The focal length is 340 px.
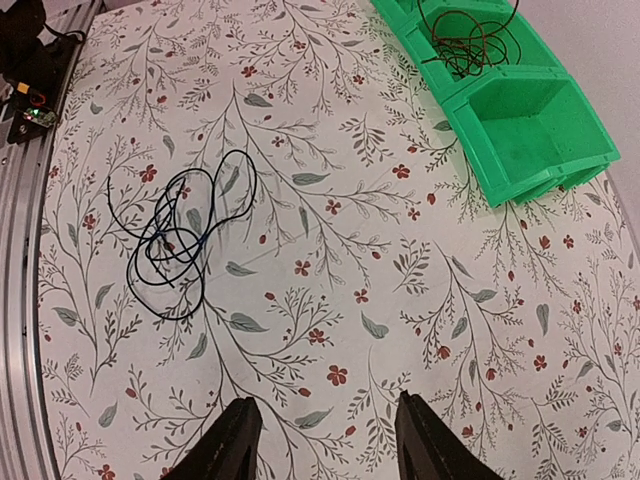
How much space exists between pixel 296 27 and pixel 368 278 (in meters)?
0.335

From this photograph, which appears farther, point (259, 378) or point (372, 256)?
point (372, 256)

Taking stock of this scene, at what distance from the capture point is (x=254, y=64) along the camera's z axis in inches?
14.16

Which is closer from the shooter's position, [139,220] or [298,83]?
[139,220]

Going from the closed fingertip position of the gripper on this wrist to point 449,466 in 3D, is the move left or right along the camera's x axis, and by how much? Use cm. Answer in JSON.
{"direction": "right", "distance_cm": 2.5}

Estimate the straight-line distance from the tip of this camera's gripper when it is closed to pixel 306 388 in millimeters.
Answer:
172

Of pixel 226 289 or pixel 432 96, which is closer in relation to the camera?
pixel 226 289

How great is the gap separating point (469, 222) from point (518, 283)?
0.079 meters

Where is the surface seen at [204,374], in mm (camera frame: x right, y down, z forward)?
(-94, 110, 248)

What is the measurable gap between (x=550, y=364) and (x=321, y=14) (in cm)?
50.8

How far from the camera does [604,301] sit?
0.295 m

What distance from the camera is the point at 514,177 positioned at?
331 mm

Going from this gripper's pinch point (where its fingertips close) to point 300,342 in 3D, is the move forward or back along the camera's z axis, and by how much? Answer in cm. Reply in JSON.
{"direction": "forward", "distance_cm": 17.0}

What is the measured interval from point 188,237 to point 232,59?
0.226 meters

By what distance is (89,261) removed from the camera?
10.59 inches

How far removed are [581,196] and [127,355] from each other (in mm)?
521

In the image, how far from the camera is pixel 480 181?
0.298m

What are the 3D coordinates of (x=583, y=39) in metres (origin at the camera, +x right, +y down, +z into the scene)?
(0.403, -0.304, 0.353)

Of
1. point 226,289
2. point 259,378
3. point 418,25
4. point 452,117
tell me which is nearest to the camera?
point 259,378

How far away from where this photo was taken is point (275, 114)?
0.336 metres

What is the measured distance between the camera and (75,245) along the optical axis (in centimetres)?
27.2

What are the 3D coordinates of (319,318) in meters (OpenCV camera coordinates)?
(-0.001, 0.066, 0.271)

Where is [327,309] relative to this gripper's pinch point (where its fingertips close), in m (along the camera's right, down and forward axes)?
(0.004, 0.006, 0.181)

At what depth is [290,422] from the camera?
241 mm

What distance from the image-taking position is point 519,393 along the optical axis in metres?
0.258

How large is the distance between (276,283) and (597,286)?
1.167ft

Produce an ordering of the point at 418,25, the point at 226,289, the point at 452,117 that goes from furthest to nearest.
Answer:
the point at 418,25
the point at 452,117
the point at 226,289
